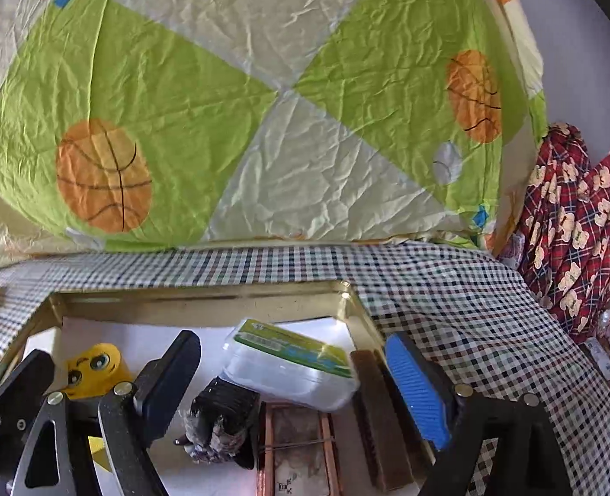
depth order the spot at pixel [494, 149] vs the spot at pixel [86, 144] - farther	the spot at pixel [494, 149]
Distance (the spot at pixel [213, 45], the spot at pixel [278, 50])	76 mm
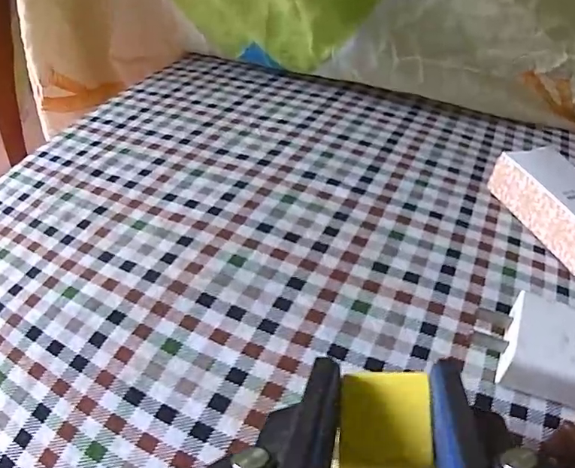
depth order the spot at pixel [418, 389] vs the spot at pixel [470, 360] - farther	the spot at pixel [470, 360]
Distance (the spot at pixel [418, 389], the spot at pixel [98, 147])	235 mm
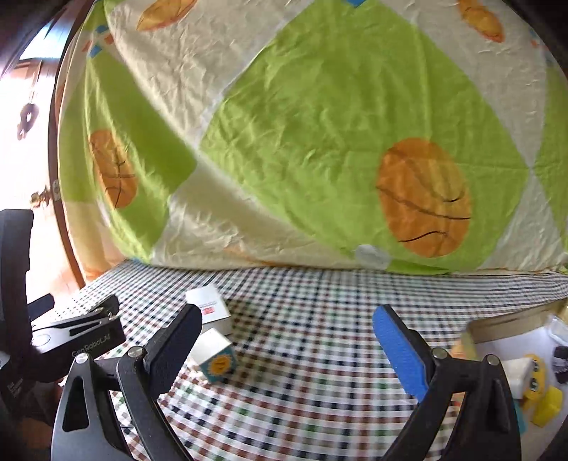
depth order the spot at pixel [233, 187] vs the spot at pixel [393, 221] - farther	the spot at pixel [233, 187]
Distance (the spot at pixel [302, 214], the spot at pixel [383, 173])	118 mm
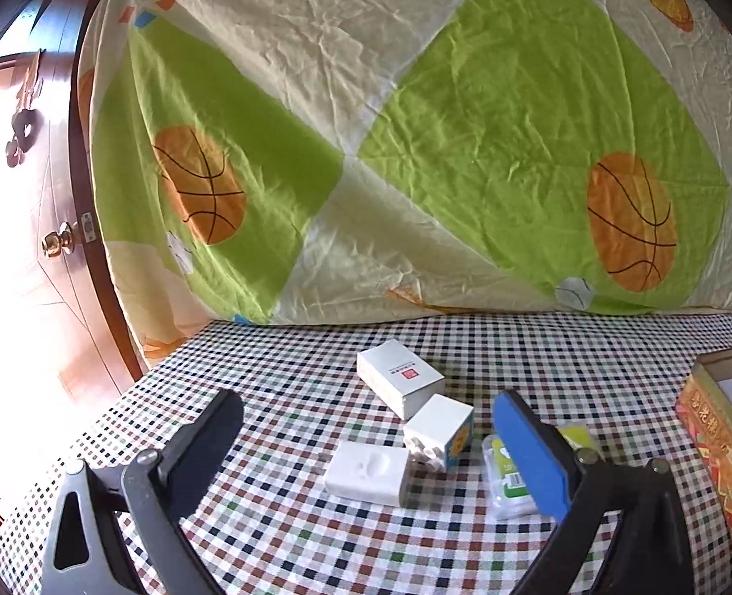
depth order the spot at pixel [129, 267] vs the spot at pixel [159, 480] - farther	the spot at pixel [129, 267]
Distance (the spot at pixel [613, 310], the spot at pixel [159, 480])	444 mm
